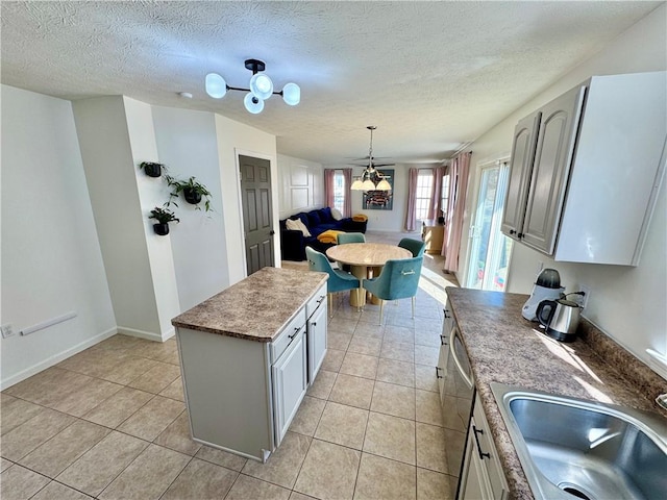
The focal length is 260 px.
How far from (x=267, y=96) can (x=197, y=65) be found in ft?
2.12

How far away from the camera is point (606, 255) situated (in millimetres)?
1136

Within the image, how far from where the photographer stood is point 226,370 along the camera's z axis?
1430 mm

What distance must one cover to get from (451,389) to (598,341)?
731mm

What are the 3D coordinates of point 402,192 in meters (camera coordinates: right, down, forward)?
(2.28, -1.91, 8.68)

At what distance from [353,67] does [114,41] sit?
52.1 inches

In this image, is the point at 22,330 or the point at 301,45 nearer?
the point at 301,45

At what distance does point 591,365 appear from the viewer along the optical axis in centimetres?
117

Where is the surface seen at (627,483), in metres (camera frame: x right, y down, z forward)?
(0.98, 0.78, 0.88)

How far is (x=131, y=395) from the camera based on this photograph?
6.72 ft

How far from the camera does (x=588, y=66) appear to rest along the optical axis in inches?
59.5

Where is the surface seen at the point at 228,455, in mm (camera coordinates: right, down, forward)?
(-632, 1242, 1590)

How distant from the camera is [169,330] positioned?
2854 mm

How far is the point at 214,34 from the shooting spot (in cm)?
133

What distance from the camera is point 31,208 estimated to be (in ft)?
7.17

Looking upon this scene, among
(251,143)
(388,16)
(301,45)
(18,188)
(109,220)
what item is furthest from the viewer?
(251,143)

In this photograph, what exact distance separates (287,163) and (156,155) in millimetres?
4141

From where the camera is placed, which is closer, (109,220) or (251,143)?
(109,220)

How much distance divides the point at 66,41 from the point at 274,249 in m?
3.08

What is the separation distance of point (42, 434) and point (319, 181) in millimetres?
7958

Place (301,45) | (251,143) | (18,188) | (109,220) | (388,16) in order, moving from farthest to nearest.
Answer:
1. (251,143)
2. (109,220)
3. (18,188)
4. (301,45)
5. (388,16)

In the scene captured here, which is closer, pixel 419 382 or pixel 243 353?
pixel 243 353

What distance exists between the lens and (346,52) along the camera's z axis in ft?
4.91
